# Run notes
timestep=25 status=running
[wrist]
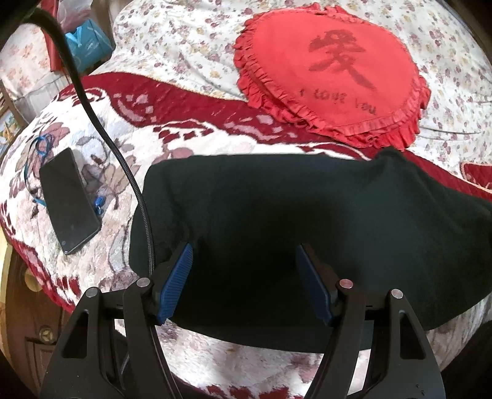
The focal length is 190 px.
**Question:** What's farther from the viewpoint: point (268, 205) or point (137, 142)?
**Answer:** Point (137, 142)

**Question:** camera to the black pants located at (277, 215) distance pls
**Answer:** 151 millimetres

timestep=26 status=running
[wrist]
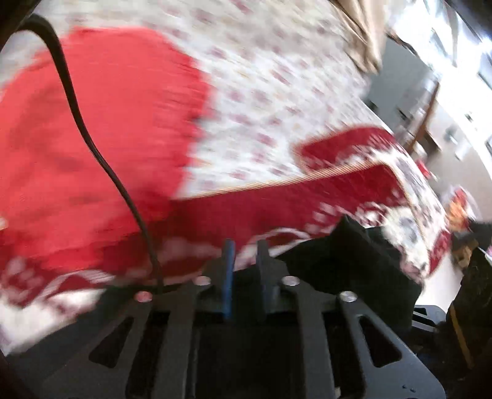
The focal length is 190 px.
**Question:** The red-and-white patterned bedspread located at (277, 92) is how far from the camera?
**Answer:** 383 millimetres

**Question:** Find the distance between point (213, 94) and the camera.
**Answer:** 309 millimetres

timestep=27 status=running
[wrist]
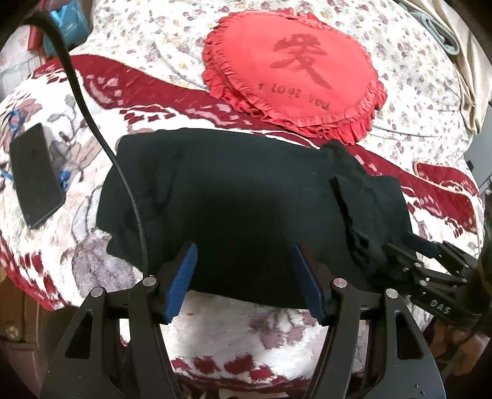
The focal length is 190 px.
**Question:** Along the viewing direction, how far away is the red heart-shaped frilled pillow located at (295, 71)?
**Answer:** 265 millimetres

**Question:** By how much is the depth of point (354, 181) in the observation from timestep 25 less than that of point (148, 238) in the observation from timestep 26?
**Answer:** 37 millimetres

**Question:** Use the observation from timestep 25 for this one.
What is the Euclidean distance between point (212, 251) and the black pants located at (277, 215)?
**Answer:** 58 millimetres

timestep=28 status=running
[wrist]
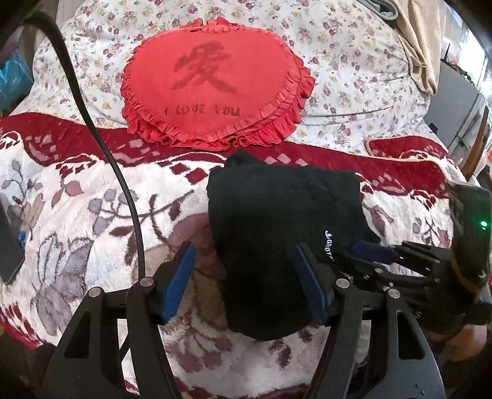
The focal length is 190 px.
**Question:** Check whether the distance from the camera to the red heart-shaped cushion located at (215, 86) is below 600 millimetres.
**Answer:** Yep

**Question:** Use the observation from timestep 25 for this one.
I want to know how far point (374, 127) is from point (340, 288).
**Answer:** 290 millimetres

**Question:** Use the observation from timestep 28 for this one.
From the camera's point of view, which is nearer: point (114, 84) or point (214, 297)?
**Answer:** Point (214, 297)

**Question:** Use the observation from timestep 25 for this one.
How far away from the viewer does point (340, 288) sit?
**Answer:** 70 millimetres

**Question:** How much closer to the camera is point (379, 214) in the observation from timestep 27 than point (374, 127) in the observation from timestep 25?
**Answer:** 57 millimetres

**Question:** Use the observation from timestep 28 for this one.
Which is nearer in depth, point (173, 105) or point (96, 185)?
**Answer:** Point (96, 185)

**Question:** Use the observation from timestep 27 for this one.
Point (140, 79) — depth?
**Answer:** 292 millimetres

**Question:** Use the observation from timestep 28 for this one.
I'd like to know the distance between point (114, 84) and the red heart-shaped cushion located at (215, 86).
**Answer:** 290 millimetres

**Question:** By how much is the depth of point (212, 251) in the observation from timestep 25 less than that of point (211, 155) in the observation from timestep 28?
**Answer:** 142 millimetres

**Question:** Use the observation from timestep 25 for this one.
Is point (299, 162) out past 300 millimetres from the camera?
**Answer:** Nope

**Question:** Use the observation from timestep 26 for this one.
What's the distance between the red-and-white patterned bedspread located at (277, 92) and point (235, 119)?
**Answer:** 134 millimetres

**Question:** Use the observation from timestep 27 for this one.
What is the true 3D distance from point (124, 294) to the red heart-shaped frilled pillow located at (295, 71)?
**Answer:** 366 millimetres

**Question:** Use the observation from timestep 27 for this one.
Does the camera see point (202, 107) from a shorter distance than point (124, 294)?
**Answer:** Nope

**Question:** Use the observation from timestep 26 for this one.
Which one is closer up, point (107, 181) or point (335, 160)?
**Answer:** Point (107, 181)

